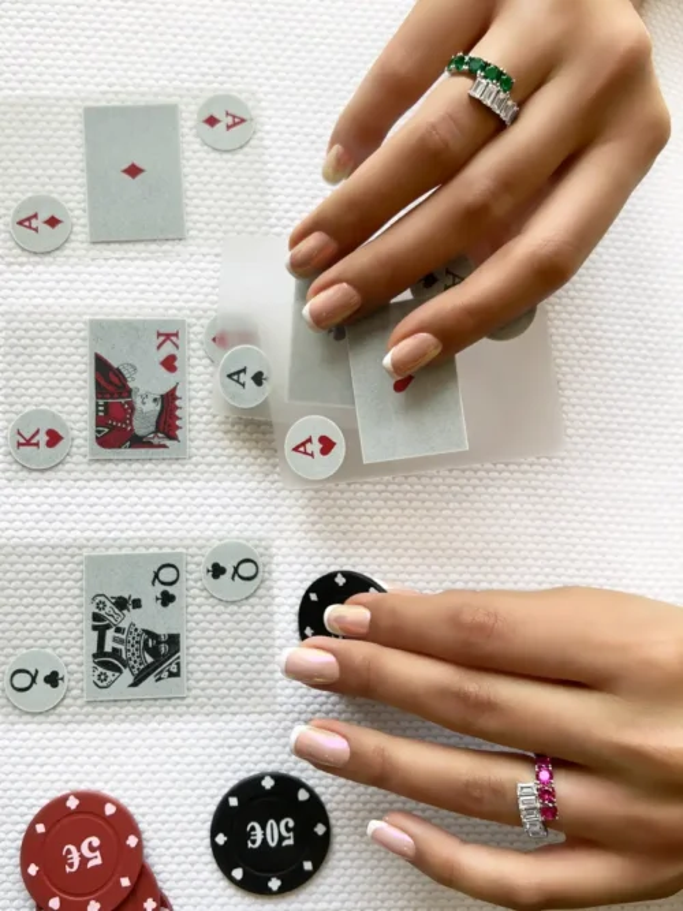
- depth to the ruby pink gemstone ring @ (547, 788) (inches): 15.7
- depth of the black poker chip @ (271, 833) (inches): 16.8
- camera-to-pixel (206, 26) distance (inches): 18.8
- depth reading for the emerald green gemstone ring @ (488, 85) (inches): 15.9
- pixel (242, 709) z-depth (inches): 17.1
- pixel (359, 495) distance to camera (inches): 17.7
